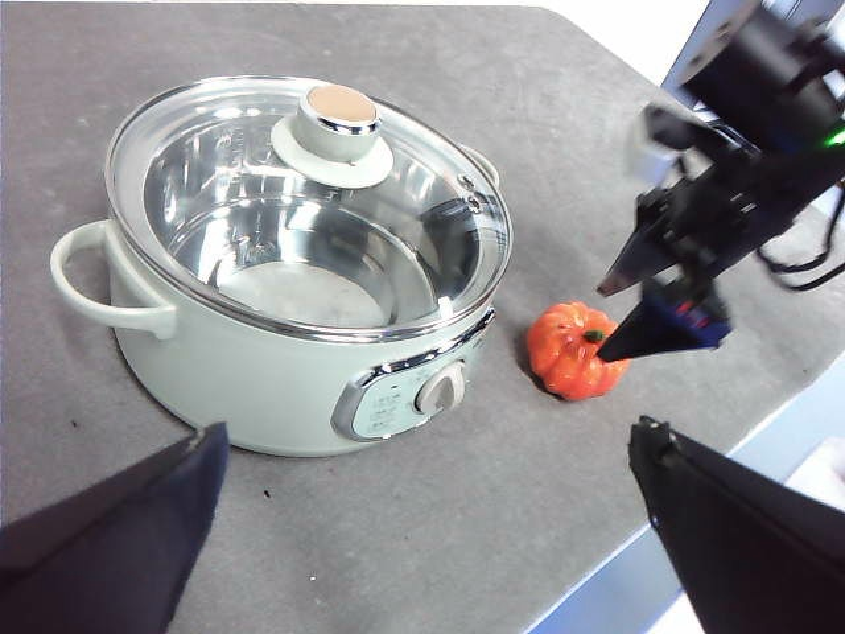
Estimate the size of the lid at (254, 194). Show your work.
True size ≈ 23.6 cm
Edge pixels: (107, 158), (507, 258)
Size in the image = sqrt((507 - 107)^2 + (258 - 158)^2) = 412 px
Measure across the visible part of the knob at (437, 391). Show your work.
True size ≈ 3.3 cm
Edge pixels: (415, 403), (463, 379)
Size in the image = sqrt((463 - 415)^2 + (403 - 379)^2) = 54 px
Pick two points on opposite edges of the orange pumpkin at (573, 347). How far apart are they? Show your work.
True size ≈ 8.0 cm
Edge pixels: (558, 303), (591, 395)
Size in the image = sqrt((591 - 558)^2 + (395 - 303)^2) = 98 px
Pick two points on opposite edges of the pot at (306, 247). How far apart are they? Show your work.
True size ≈ 22.7 cm
Edge pixels: (106, 181), (479, 350)
Size in the image = sqrt((479 - 106)^2 + (350 - 181)^2) = 409 px
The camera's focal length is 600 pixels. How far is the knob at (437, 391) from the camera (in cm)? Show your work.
Depth = focal length * true size / size in the image = 600 * 3.3 / 54 = 36.7 cm
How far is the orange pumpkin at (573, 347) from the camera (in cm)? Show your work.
Depth = focal length * true size / size in the image = 600 * 8.0 / 98 = 49.0 cm
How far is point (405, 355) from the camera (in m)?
0.319
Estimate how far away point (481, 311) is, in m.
0.353
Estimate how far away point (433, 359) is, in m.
0.331
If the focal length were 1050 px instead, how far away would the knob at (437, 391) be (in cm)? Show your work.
Depth = focal length * true size / size in the image = 1050 * 3.3 / 54 = 64.2 cm
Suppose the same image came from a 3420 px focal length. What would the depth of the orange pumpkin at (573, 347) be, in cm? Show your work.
Depth = focal length * true size / size in the image = 3420 * 8.0 / 98 = 279.2 cm
